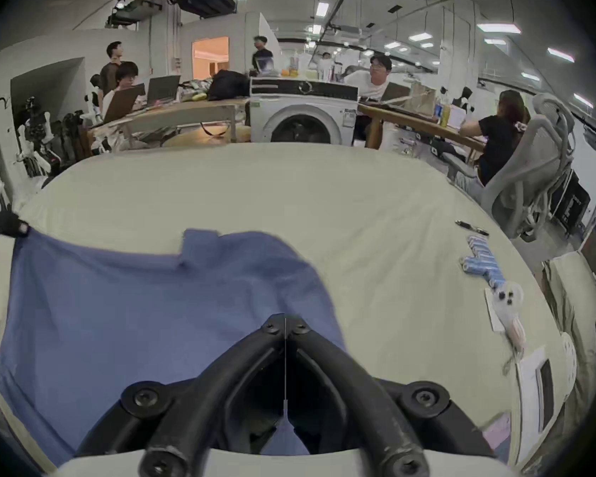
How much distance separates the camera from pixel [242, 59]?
It's about 382.0cm away.

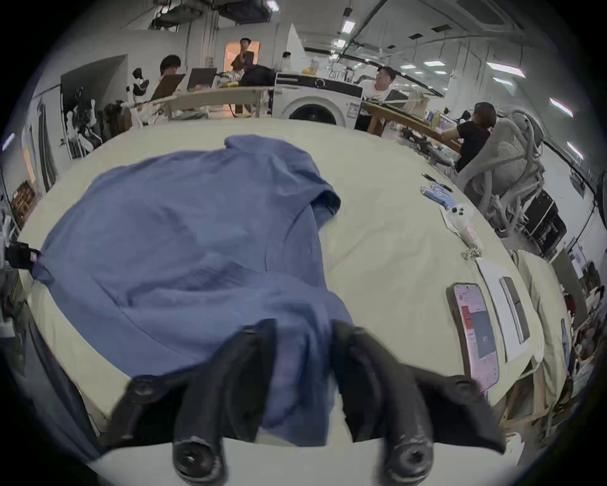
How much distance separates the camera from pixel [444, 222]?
It's about 30.8cm away.

